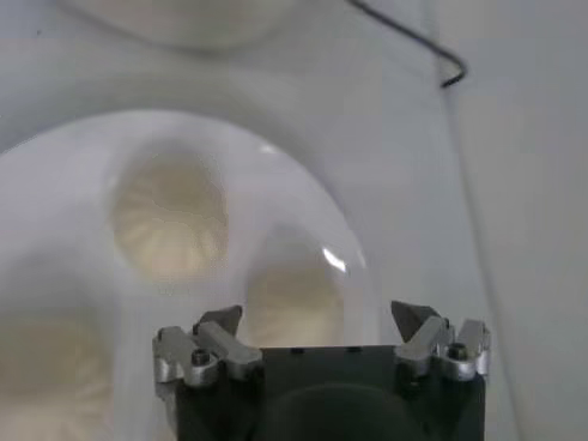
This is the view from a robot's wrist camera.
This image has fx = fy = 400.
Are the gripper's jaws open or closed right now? Open
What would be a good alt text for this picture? A robot gripper hovers over a white plate holding pale, pleated bun-like items.
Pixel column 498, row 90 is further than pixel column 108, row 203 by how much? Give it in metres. 0.173
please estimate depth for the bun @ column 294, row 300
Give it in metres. 0.334
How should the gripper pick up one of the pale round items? Gently, without squeezing hard
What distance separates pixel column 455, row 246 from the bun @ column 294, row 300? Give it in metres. 0.227
